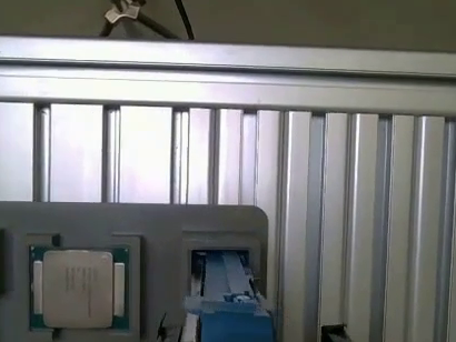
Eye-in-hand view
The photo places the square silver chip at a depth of 23.3 cm.
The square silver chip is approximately 3.8 cm in width.
